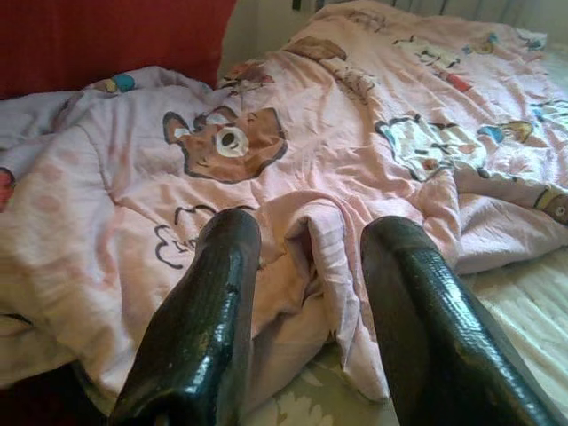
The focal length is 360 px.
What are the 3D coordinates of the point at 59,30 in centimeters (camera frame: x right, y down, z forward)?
(-28.1, -22.8, 44.9)

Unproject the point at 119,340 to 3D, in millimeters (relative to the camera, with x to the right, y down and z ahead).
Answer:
(-142, 111, 310)

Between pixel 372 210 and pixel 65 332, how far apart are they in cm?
33.1

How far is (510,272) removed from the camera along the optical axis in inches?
17.49

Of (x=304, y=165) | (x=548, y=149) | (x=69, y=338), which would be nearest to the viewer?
(x=69, y=338)

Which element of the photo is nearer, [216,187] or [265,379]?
[265,379]

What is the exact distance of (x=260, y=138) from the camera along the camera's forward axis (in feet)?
1.88

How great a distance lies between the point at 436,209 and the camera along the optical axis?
0.42m

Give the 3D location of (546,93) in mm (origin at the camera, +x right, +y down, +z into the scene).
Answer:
(649, -292, 873)

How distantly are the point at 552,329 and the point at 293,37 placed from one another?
3.230 ft

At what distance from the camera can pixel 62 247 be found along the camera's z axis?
1.045ft

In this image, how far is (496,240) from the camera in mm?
428

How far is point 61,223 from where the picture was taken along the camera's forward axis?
0.33m

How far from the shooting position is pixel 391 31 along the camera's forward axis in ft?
3.58

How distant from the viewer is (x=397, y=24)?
44.60 inches

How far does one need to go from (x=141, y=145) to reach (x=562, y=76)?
1.16 m

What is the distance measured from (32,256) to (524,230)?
539 millimetres

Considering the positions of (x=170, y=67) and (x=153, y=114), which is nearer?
(x=153, y=114)

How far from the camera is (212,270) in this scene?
6.8 cm

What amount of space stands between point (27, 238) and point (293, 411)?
0.28m

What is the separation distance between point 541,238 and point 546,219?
27 mm

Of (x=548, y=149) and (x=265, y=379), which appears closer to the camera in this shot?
(x=265, y=379)

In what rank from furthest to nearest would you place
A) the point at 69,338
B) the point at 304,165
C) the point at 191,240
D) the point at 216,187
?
the point at 304,165
the point at 216,187
the point at 191,240
the point at 69,338
